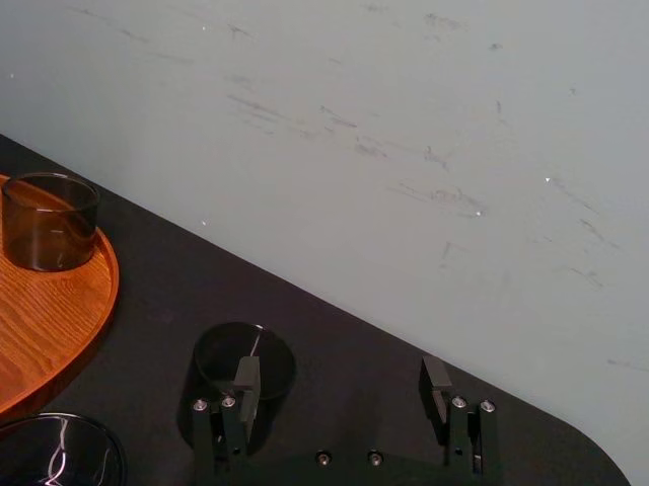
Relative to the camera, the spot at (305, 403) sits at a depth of 31.2 cm.
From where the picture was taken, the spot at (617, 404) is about 40.7 cm away.
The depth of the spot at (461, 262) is 40.4 cm.
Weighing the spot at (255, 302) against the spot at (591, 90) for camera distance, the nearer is the spot at (591, 90).
